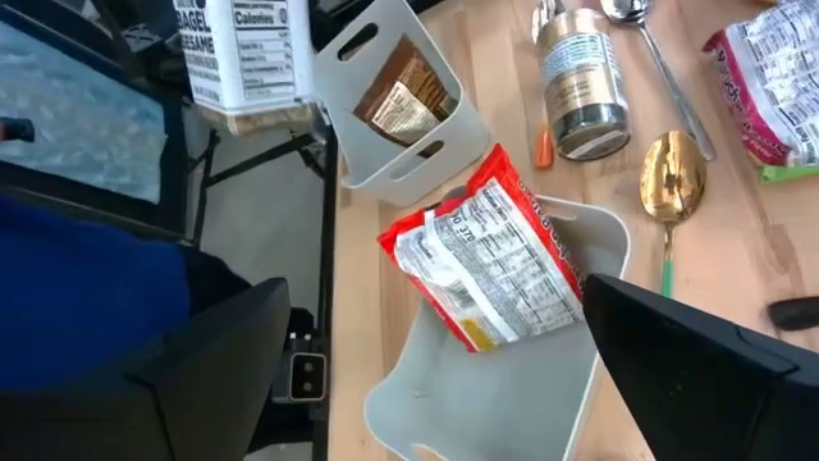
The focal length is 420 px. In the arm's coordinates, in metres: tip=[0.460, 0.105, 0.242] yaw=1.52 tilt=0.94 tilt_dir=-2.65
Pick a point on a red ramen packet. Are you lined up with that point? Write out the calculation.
Red ramen packet: pixel (479, 251)
Spot straight below the gripper: (620, 365)
Gap right in the picture: about -0.060 m
Gap up in the picture: about 0.070 m
Picture right, in the arm's axes = (cos(yaw), sin(yaw)) = (cos(1.52), sin(1.52)) = (0.051, 0.999)
Picture up, in the arm's axes = (-sin(yaw), cos(yaw)) = (-0.999, 0.051)
Move = gap right * picture right + gap up * picture up = -0.060 * (0.051, 0.999) + 0.070 * (-0.999, 0.051) = (-0.073, -0.056) m
New position = tip + move = (0.460, 0.105) + (-0.073, -0.056) = (0.387, 0.049) m
Length of the move = sqrt((-0.073)^2 + (-0.056)^2) = 0.092 m
Lined up (within 0.02 m)? 0.092 >= 0.02, so no
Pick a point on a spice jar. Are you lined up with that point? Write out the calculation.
Spice jar: pixel (586, 106)
Spot straight below the gripper: (620, 365)
Gap right in the picture: about 0.019 m (measured in the arm's xy plane; from this camera angle, the point appears left of the landing spot)
Gap up in the picture: about 0.176 m
Picture right, in the arm's axes = (cos(yaw), sin(yaw)) = (cos(1.52), sin(1.52)) = (0.051, 0.999)
Picture up, in the arm's axes = (-sin(yaw), cos(yaw)) = (-0.999, 0.051)
Move = gap right * picture right + gap up * picture up = 0.019 * (0.051, 0.999) + 0.176 * (-0.999, 0.051) = (-0.175, 0.028) m
New position = tip + move = (0.460, 0.105) + (-0.175, 0.028) = (0.285, 0.133) m
Length of the move = sqrt((-0.175)^2 + 0.028^2) = 0.177 m
Lined up (within 0.02 m)? 0.177 >= 0.02, so no
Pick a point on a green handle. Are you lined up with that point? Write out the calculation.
Green handle: pixel (667, 263)
Spot straight below the gripper: (620, 365)
Gap right in the picture: about 0.043 m
Gap up in the picture: about 0.067 m
Picture right, in the arm's axes = (cos(yaw), sin(yaw)) = (cos(1.52), sin(1.52)) = (0.051, 0.999)
Picture up, in the arm's axes = (-sin(yaw), cos(yaw)) = (-0.999, 0.051)
Move = gap right * picture right + gap up * picture up = 0.043 * (0.051, 0.999) + 0.067 * (-0.999, 0.051) = (-0.065, 0.046) m
New position = tip + move = (0.460, 0.105) + (-0.065, 0.046) = (0.395, 0.151) m
Length of the move = sqrt((-0.065)^2 + 0.046^2) = 0.080 m
Lined up (within 0.02 m)? 0.080 >= 0.02, so no
